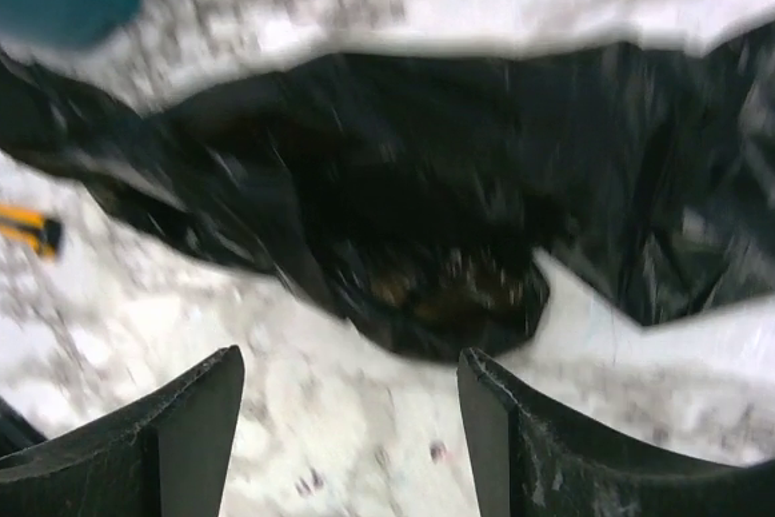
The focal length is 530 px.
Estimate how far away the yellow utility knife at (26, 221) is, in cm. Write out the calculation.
Real span ≈ 3.4 cm
Endpoints: (17, 241), (32, 209)
Span in pixels = √((32 − 17)² + (241 − 209)²) = 35 px
Distance from the camera = focal length × real span ÷ span in pixels = 530 × 3.4 ÷ 35 = 51.5 cm
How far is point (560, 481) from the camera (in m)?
0.070
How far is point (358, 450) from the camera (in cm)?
29.6
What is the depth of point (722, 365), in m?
0.216
